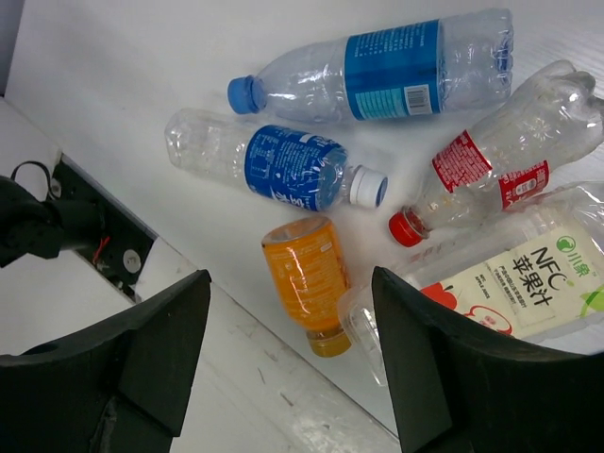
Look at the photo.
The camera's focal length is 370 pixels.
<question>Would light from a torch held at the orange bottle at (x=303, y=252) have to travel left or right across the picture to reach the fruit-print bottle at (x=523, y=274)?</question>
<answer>right</answer>
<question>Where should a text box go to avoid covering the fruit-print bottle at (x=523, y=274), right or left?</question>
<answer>left</answer>
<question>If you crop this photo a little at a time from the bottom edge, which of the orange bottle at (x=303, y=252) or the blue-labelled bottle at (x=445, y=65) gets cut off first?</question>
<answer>the orange bottle</answer>
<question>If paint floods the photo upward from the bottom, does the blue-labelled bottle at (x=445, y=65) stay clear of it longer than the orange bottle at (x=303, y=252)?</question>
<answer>yes</answer>
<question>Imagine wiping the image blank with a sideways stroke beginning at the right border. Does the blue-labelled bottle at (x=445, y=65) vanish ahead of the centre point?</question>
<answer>yes</answer>
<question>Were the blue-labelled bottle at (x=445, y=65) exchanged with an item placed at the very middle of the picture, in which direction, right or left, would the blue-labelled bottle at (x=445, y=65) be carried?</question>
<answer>left</answer>
